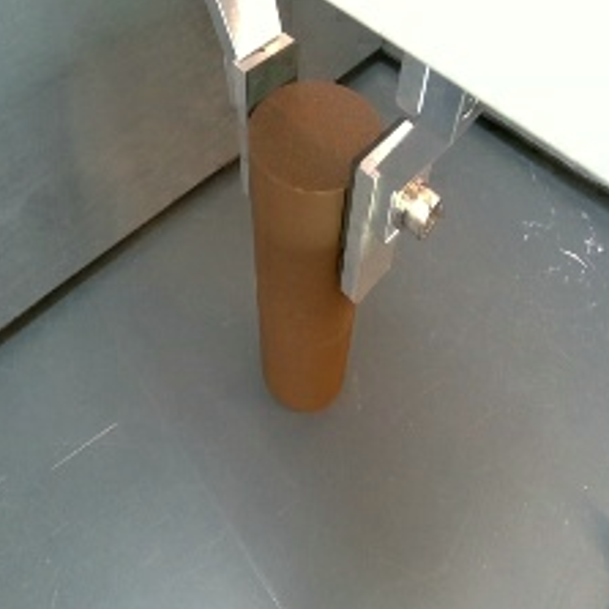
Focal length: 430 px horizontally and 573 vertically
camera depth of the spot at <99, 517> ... 17 centimeters
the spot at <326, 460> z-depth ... 19 centimeters
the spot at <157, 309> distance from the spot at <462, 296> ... 16 centimeters
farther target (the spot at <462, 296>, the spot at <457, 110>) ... the spot at <462, 296>
